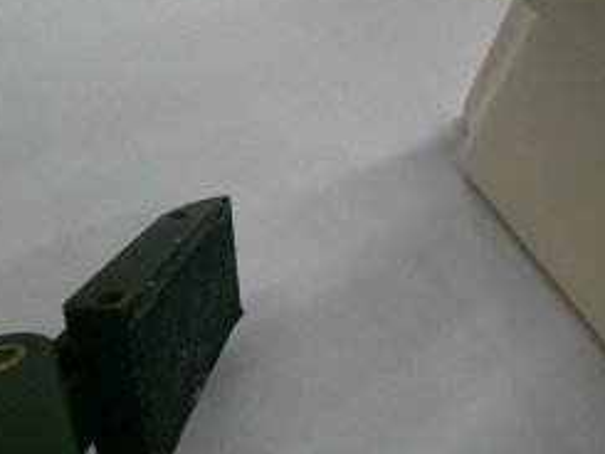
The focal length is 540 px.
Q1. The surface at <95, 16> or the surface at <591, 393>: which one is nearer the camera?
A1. surface at <591, 393>

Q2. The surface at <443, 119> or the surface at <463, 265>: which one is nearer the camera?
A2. surface at <463, 265>

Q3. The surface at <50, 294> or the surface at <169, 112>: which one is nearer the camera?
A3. surface at <50, 294>

